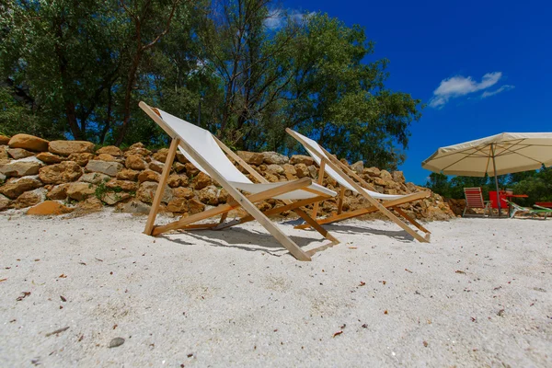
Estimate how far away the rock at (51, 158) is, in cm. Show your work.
Endpoints: (37, 154), (60, 162)
Actual span ~ 35.2 cm
Span in pixels = sqrt((60 - 37)**2 + (162 - 154)**2) = 24 px
Focal length ~ 260 px
Depth = focal length * actual span / span in pixels = 260 * 35.2 / 24 = 381.3 cm
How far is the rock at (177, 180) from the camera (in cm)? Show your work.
Endpoints: (166, 181), (188, 181)
Actual span ~ 34.3 cm
Span in pixels = 188 - 166 = 22 px
Depth = focal length * actual span / span in pixels = 260 * 34.3 / 22 = 405.4 cm
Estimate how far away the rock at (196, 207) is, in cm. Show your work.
Endpoints: (187, 206), (205, 206)
Actual span ~ 25.9 cm
Span in pixels = 205 - 187 = 18 px
Depth = focal length * actual span / span in pixels = 260 * 25.9 / 18 = 374.1 cm
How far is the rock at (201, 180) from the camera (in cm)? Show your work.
Endpoints: (194, 189), (208, 175)
Actual span ~ 30.9 cm
Span in pixels = sqrt((208 - 194)**2 + (189 - 175)**2) = 20 px
Depth = focal length * actual span / span in pixels = 260 * 30.9 / 20 = 401.7 cm
